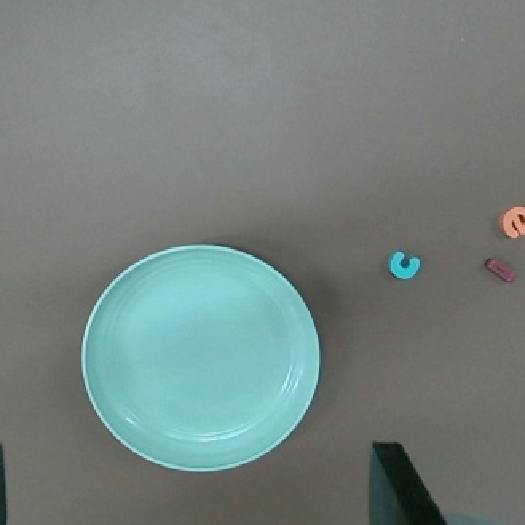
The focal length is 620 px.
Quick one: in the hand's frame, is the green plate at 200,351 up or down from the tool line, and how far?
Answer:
down by 8.1 centimeters
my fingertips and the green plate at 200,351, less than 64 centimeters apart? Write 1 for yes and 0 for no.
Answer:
1
